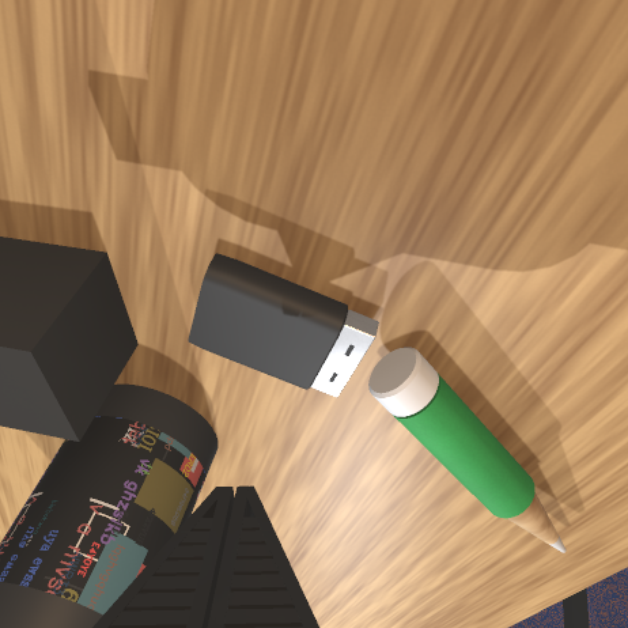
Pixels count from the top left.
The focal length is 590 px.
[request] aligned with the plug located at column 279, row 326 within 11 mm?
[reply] Nope.
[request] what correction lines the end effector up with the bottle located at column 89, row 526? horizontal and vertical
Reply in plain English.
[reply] It needs 54 mm left and 44 mm down.
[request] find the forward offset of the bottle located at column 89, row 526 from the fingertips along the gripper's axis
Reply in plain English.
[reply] I'd say 29 mm.
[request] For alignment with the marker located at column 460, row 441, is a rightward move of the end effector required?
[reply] Yep.
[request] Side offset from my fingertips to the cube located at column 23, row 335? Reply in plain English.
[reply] Close to 57 mm left.
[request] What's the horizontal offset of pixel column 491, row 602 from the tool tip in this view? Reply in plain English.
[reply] Probably 101 mm right.
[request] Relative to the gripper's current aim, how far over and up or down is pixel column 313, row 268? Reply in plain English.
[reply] Translate 17 mm right and 35 mm up.
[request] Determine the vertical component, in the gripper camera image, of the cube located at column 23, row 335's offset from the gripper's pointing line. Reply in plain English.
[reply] You need 25 mm up.
